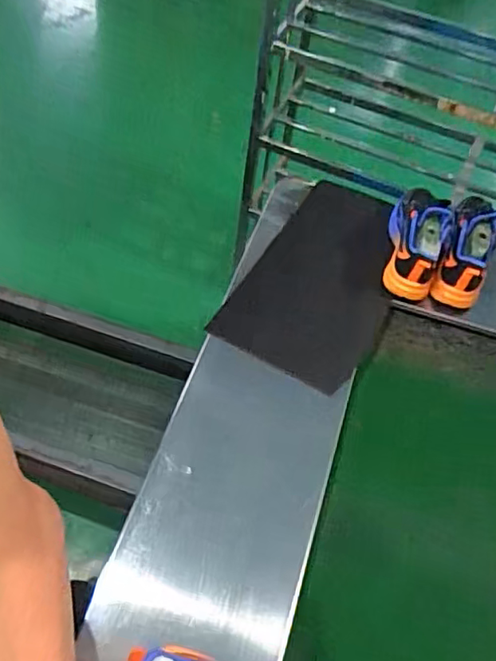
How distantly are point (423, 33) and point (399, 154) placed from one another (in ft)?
0.870

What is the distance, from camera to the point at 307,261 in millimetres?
1051

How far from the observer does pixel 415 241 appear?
95.8cm

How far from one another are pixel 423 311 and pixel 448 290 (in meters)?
0.053

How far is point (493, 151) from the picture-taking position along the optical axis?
1.478 meters

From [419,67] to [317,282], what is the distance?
613 mm

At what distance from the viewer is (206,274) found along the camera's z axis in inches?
79.87

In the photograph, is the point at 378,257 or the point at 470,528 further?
the point at 378,257

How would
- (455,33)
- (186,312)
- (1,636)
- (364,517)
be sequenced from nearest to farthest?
1. (1,636)
2. (364,517)
3. (455,33)
4. (186,312)

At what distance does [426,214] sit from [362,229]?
0.138 meters

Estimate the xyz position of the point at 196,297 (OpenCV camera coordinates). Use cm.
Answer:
(-18.0, -11.4, 201.7)

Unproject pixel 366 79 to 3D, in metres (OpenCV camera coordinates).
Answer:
(0.240, -0.510, 1.236)

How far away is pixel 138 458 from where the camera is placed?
1.327 meters

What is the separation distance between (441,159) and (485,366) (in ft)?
2.334

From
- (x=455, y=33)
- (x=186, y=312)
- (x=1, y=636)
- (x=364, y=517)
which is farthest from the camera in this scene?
(x=186, y=312)

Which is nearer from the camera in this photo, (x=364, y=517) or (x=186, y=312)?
(x=364, y=517)

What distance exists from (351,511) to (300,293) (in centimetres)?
38.2

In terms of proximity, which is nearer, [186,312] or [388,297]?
[388,297]

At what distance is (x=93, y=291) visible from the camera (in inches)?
82.30

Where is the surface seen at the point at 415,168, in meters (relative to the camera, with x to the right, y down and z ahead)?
(0.397, -0.382, 1.432)

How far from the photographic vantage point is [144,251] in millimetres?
2069

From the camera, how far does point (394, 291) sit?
1.011m

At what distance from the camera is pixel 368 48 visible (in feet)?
4.390
